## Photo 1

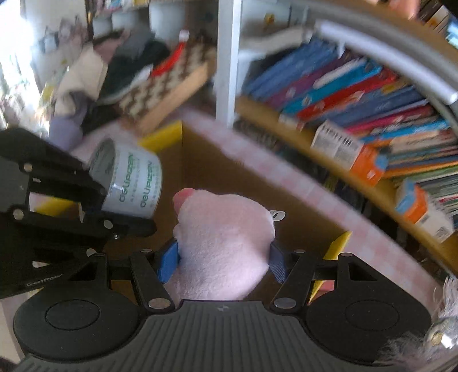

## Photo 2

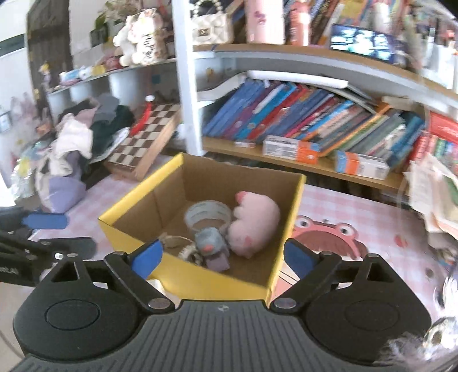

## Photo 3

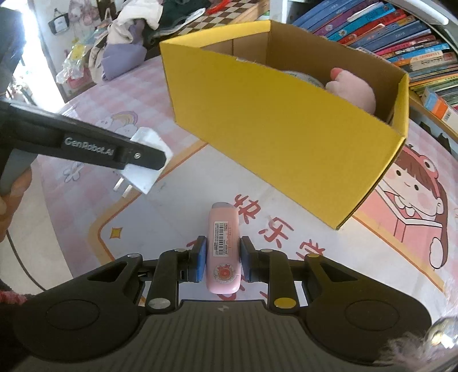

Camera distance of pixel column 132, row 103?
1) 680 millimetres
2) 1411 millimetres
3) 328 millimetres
3
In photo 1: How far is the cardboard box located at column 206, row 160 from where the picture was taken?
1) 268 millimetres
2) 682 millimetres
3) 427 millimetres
1
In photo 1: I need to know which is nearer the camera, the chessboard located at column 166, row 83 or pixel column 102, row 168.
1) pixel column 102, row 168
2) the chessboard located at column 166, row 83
1
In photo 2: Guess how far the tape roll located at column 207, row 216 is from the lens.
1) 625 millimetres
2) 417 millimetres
2
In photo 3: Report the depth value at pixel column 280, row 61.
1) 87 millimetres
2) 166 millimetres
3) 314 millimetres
3
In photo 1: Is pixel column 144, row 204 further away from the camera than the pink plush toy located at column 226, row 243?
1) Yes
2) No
1
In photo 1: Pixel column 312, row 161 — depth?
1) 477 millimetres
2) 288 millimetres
1
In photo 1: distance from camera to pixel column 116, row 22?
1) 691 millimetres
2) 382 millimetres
1
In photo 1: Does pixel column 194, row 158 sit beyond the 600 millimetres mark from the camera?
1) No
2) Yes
1
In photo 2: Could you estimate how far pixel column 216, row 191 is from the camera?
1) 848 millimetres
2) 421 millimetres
2
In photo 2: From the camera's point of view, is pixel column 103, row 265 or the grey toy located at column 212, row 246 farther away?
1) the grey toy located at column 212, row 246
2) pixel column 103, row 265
1
